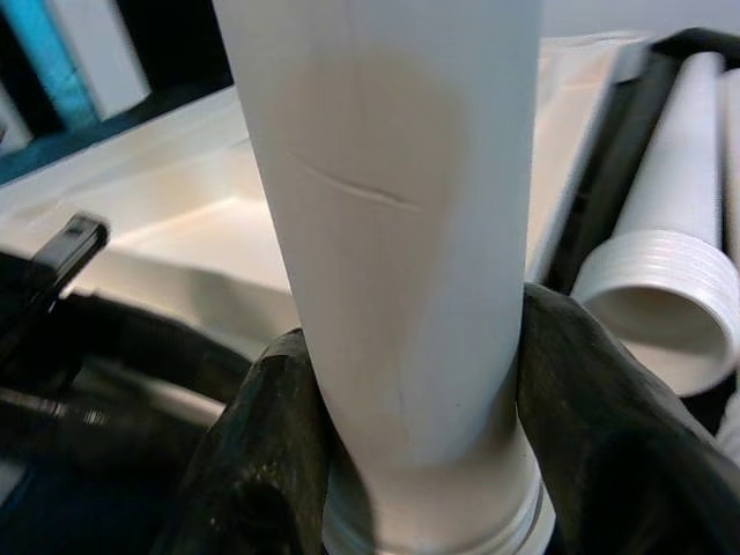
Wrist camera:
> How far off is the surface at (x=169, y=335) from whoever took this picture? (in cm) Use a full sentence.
Seen from the camera, the surface at (x=169, y=335) lies at a depth of 14.2 cm.
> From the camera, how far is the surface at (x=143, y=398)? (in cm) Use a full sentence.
In this image, the depth of the surface at (x=143, y=398) is roughly 14.0 cm.
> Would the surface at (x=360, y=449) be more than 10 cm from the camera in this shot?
No.
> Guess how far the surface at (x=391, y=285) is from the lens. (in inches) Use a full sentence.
Looking through the camera, the surface at (x=391, y=285) is about 2.3 in away.
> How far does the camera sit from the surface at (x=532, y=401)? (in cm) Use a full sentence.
Along the camera's viewing axis, the surface at (x=532, y=401) is 7.1 cm out.
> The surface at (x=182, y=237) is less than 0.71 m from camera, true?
Yes.
